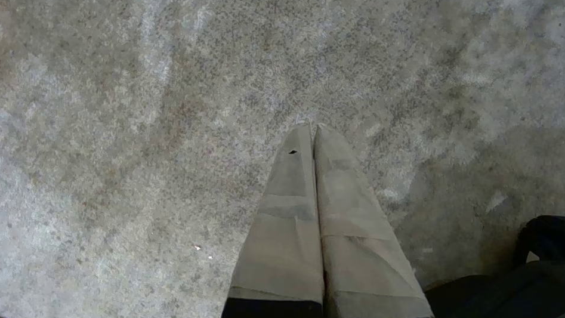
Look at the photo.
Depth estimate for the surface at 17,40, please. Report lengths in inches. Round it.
19 inches.

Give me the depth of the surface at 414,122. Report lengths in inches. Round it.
20 inches.

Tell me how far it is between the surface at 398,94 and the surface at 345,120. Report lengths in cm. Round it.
8 centimeters.

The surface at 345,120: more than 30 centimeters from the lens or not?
Yep.

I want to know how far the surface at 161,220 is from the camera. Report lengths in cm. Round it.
54 centimeters.

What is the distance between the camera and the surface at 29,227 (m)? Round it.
0.55 meters.

